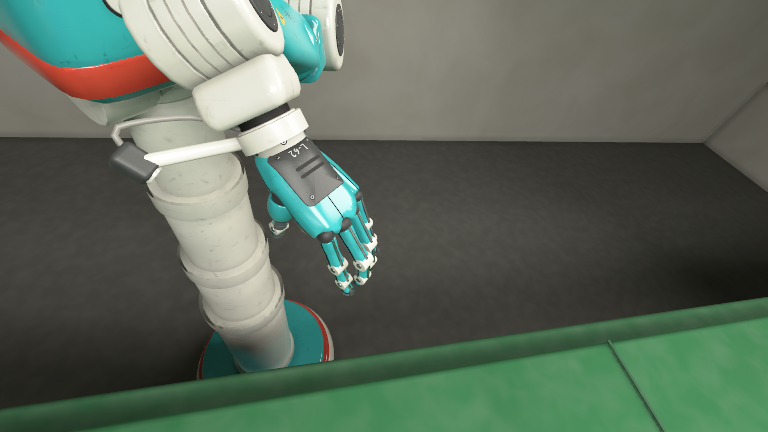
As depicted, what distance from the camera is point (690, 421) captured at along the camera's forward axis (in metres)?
0.441

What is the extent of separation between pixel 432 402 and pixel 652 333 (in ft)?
1.526

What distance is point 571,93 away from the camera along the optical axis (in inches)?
77.90

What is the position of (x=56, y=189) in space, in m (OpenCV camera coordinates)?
(-1.431, -0.116, 1.403)

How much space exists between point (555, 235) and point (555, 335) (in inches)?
49.30

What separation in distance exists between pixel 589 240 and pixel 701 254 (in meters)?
0.641

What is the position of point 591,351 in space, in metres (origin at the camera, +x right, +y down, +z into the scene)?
(0.315, 0.206, 0.488)

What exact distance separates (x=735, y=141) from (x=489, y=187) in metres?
2.121

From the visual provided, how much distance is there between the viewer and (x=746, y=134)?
2.326 metres

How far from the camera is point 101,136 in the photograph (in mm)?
1645

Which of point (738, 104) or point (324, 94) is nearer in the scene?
point (324, 94)

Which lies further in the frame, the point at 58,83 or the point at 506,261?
the point at 506,261

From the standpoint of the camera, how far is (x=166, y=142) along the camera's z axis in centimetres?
33.1

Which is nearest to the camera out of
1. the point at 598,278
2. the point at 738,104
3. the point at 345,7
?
the point at 345,7

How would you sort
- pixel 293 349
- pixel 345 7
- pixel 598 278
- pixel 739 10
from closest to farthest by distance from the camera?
pixel 293 349 < pixel 345 7 < pixel 598 278 < pixel 739 10

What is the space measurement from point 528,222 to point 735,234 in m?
1.306

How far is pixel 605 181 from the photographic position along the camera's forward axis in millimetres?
2038

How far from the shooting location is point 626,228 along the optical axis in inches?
69.78

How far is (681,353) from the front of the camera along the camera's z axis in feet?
1.666

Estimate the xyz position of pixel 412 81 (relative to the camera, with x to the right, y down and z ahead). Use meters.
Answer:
(0.153, -0.724, 1.727)

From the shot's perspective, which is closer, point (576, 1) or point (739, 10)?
point (576, 1)

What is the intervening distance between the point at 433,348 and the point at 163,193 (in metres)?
0.439

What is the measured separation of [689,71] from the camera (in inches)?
79.36
